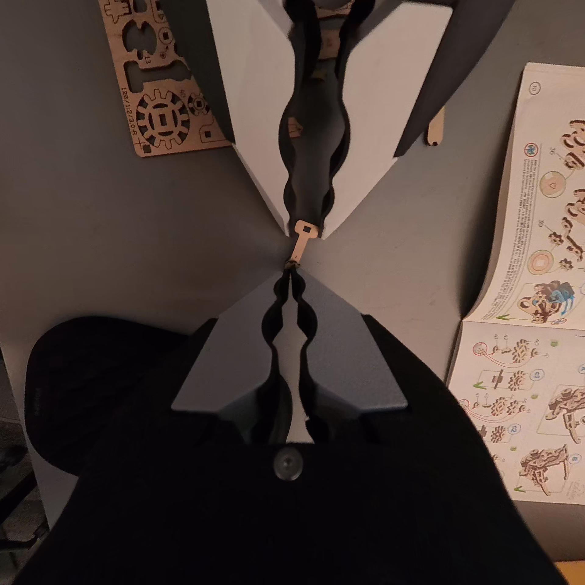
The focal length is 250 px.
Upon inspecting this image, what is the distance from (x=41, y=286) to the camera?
0.168 meters

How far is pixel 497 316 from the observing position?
0.165 meters

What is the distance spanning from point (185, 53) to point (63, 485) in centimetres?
31.1

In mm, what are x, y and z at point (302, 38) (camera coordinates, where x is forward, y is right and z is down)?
(80, 3, -83)

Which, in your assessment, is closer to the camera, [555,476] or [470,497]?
[470,497]

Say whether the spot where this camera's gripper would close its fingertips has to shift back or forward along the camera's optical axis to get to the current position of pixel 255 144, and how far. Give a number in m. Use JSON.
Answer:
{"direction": "back", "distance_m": 0.053}

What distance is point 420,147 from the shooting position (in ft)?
0.482

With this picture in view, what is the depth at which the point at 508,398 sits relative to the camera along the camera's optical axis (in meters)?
0.184

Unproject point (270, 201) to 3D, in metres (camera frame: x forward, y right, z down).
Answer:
(0.124, -0.011, -0.046)

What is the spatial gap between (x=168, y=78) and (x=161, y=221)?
7.9 cm

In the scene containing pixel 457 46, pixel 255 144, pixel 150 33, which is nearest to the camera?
pixel 457 46

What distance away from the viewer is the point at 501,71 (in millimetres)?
138

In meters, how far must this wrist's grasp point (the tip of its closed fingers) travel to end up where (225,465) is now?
0.115

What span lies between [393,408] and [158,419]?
60mm

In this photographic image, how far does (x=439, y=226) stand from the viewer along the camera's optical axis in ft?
0.517

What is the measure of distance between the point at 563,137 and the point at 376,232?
114mm

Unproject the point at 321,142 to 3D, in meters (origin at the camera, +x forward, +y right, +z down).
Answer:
(0.147, 0.017, -0.090)

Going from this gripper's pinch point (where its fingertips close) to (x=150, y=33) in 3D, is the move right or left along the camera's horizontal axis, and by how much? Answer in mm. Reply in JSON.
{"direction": "left", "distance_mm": 76}

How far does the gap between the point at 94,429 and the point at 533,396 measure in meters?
0.319

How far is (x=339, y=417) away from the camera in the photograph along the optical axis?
68 millimetres

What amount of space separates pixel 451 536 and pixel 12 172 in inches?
10.01

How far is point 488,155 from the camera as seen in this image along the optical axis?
0.485 ft

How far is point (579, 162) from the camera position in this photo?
0.141 m

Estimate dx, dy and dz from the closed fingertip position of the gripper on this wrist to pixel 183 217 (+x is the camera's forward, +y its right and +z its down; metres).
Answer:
(0.004, -0.068, -0.035)

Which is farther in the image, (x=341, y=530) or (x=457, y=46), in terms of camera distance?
(x=457, y=46)

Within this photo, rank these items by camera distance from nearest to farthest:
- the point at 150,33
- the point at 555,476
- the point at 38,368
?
the point at 150,33 < the point at 38,368 < the point at 555,476

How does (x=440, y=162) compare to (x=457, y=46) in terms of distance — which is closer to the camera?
(x=457, y=46)
